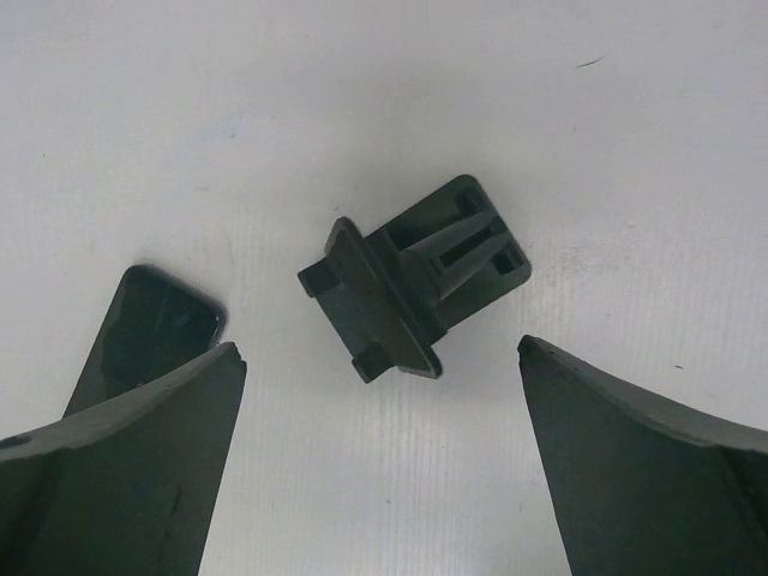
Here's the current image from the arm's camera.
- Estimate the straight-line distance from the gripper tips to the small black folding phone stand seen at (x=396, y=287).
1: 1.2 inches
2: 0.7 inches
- 1
